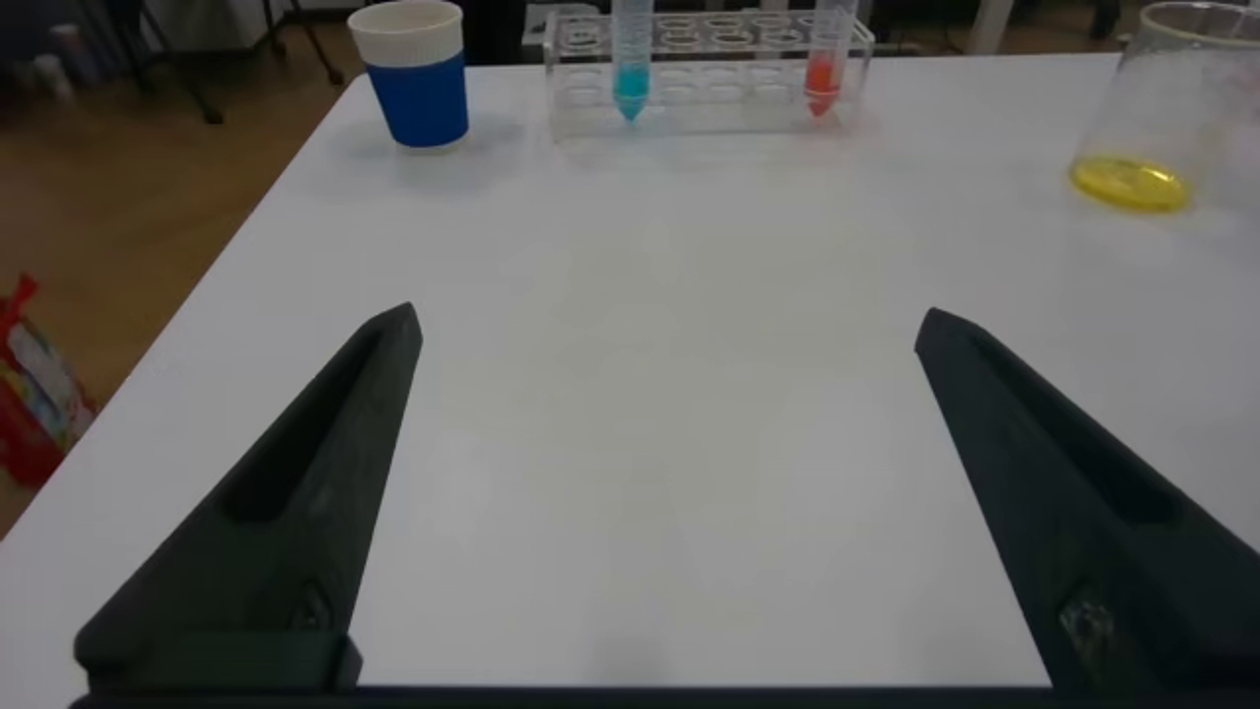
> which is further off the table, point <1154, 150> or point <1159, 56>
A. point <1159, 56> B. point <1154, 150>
A. point <1159, 56>
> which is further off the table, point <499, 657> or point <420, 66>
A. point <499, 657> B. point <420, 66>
B. point <420, 66>
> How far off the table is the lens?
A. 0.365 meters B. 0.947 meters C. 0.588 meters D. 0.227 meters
D. 0.227 meters
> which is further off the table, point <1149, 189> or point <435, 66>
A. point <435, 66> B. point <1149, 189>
A. point <435, 66>
